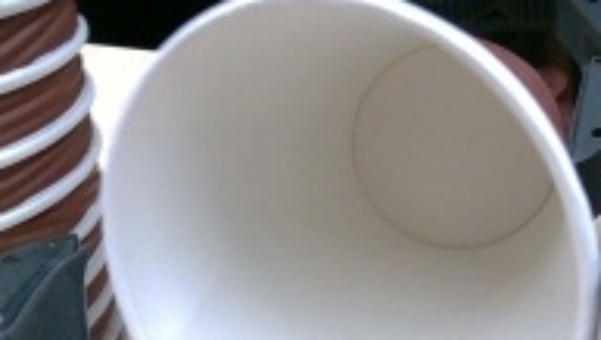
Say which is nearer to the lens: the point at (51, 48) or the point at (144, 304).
The point at (144, 304)
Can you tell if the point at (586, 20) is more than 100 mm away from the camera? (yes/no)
Yes
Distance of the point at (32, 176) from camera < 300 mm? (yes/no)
Yes
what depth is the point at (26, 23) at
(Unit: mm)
144 mm
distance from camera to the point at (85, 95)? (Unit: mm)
172 mm
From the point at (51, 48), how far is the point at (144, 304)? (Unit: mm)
64 mm
